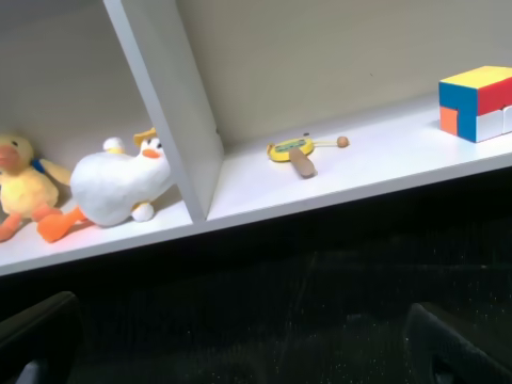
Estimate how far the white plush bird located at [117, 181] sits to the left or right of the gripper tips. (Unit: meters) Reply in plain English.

To line the gripper up with the white plush bird located at [117, 181], it needs to move 0.130 meters to the left.

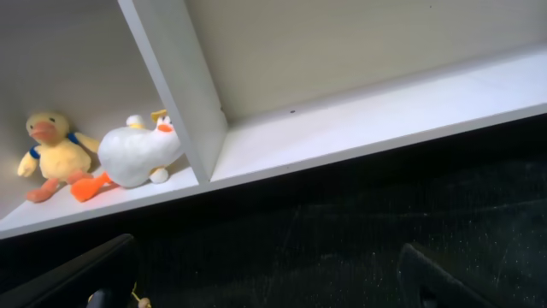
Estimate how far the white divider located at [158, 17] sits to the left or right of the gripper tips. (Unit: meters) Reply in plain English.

To line the gripper up with the white divider located at [158, 17], it needs to move 0.124 meters to the left.

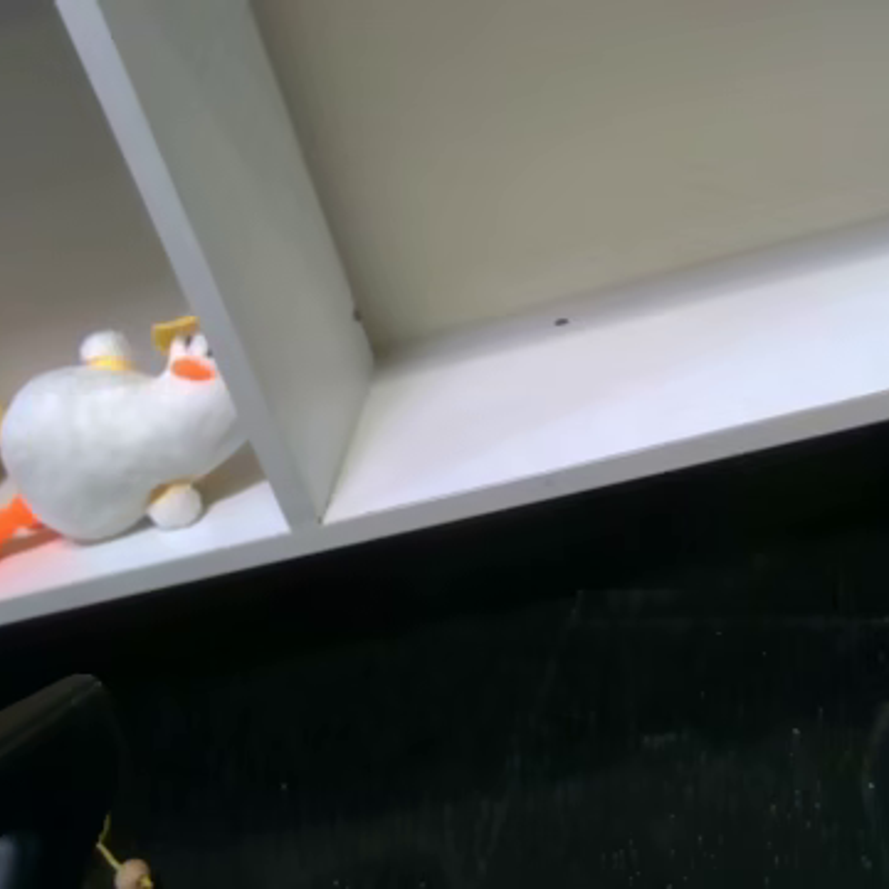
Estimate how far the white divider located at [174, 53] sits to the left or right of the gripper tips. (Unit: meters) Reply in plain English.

To line the gripper up with the white divider located at [174, 53], it needs to move 0.124 meters to the left.

